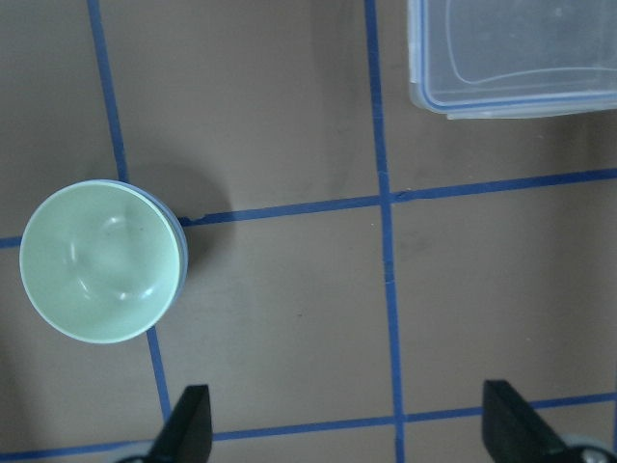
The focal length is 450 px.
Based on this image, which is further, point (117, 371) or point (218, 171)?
point (117, 371)

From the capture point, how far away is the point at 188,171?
424mm

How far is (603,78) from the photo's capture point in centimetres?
32.9

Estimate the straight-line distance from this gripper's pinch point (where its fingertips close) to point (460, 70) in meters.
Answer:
0.262

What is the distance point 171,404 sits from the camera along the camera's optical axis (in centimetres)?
47.3

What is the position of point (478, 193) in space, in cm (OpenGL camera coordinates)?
(16.1, 3.8, -42.7)

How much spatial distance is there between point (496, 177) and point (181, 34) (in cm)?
31.7

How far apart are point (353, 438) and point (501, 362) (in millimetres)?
177

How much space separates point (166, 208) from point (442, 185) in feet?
0.838

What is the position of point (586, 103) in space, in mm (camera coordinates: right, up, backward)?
(208, 97, -335)

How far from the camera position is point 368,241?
1.434 ft

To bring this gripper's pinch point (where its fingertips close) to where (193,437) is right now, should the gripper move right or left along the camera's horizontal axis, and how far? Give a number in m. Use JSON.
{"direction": "left", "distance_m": 0.045}

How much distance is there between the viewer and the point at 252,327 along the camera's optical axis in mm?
456

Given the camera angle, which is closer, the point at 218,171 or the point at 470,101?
the point at 470,101

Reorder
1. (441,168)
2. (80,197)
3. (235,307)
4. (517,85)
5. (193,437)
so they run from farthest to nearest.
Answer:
(235,307)
(441,168)
(80,197)
(517,85)
(193,437)

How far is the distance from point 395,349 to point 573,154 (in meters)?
0.254

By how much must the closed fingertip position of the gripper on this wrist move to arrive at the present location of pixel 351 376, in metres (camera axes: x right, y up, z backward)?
(0.031, -0.092, -0.307)

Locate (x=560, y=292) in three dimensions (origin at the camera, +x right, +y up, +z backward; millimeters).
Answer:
(251, -60, -447)

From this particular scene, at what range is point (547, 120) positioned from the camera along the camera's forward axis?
1.355 ft

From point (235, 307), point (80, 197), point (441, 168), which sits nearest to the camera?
point (80, 197)

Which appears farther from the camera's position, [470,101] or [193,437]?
[470,101]

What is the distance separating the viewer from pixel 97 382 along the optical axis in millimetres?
469

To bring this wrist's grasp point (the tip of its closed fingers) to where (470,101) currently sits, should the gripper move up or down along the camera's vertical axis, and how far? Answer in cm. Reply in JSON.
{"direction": "up", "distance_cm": 15.5}

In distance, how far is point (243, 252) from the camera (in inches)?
17.32

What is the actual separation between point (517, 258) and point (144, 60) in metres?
0.398

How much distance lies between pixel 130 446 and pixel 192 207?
27.2cm

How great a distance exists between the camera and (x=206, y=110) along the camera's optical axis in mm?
411
